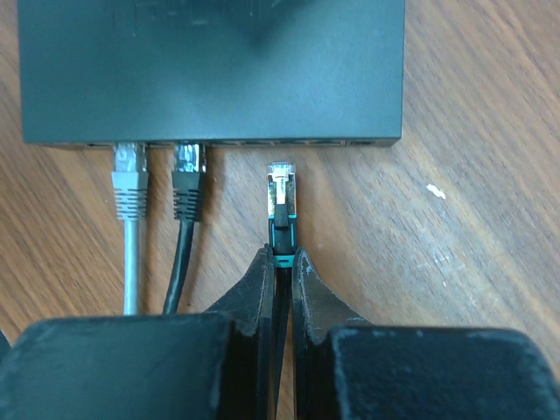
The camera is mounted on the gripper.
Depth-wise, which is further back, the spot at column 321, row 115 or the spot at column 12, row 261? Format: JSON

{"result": "spot at column 12, row 261"}

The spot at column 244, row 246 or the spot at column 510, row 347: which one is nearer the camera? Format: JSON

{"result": "spot at column 510, row 347"}

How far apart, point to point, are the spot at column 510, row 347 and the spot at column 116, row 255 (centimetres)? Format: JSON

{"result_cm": 17.5}

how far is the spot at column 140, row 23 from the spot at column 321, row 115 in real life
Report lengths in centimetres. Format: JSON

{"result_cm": 8.2}

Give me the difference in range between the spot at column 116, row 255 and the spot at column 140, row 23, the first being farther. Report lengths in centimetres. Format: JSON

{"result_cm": 3.6}

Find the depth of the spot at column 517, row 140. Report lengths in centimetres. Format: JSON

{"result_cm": 14.2}

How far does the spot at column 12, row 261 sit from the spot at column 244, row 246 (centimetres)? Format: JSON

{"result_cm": 12.8}

